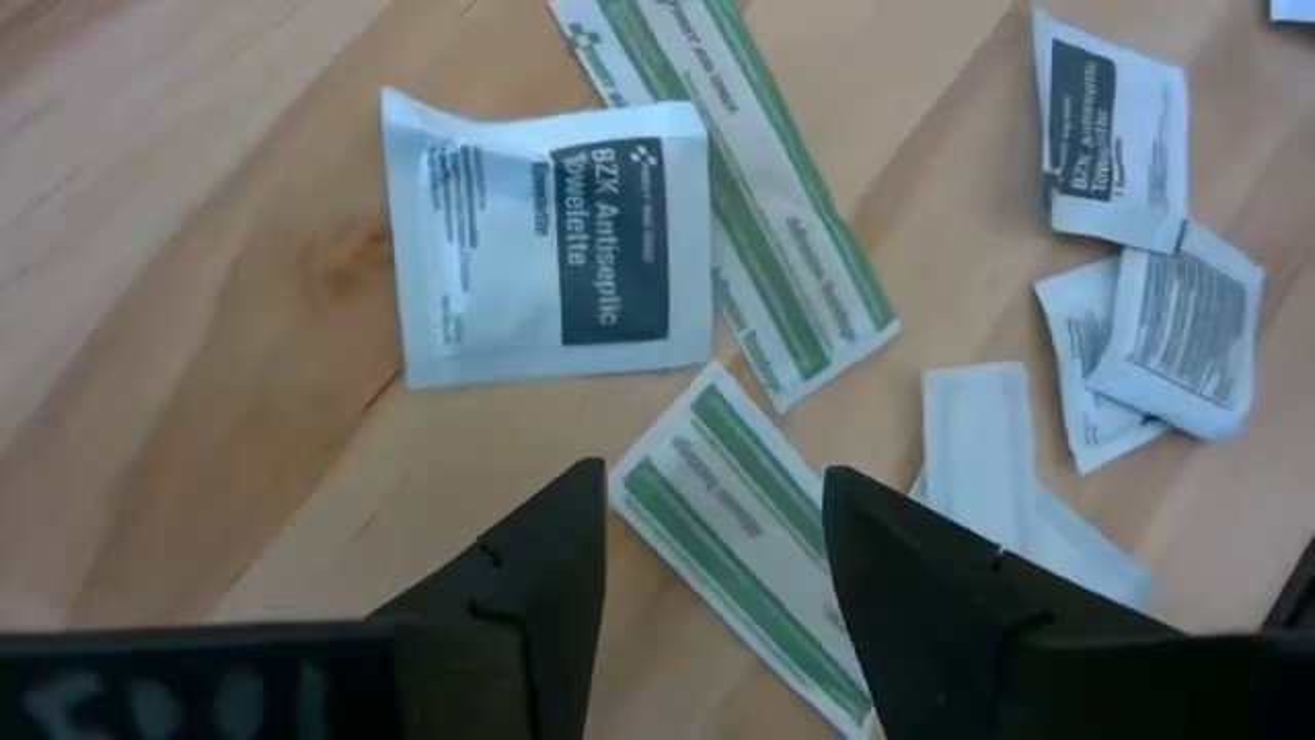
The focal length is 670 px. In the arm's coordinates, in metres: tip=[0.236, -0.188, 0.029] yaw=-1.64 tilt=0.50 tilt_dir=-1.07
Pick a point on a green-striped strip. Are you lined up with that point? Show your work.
Green-striped strip: pixel (732, 494)
Where the gripper would land: (668, 465)
Gap right in the image: about 0.014 m
Gap up in the image: about -0.007 m
Image right, in the arm's axes = (cos(yaw), sin(yaw)) = (cos(-1.64), sin(-1.64)) = (-0.069, -0.998)
Image up, in the arm's axes = (-sin(yaw), cos(yaw)) = (0.998, -0.069)
Move = gap right * image right + gap up * image up = 0.014 * (-0.069, -0.998) + (-0.007) * (0.998, -0.069) = (-0.008, -0.013) m
Goal = tip + move = (0.236, -0.188) + (-0.008, -0.013) = (0.228, -0.201) m
Length of the move = sqrt((-0.008)^2 + (-0.013)^2) = 0.015 m
Lined up (within 0.02 m)? 0.015 < 0.02, so yes
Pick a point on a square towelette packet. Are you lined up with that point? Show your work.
Square towelette packet: pixel (547, 235)
Where the gripper would land: (668, 465)
Gap right in the image: about -0.023 m
Gap up in the image: about 0.044 m
Image right, in the arm's axes = (cos(yaw), sin(yaw)) = (cos(-1.64), sin(-1.64)) = (-0.069, -0.998)
Image up, in the arm's axes = (-sin(yaw), cos(yaw)) = (0.998, -0.069)
Move = gap right * image right + gap up * image up = -0.023 * (-0.069, -0.998) + 0.044 * (0.998, -0.069) = (0.045, 0.020) m
Goal = tip + move = (0.236, -0.188) + (0.045, 0.020) = (0.281, -0.168) m
Length of the move = sqrt(0.045^2 + 0.020^2) = 0.049 m
Lined up (within 0.02 m)? 0.049 >= 0.02, so no
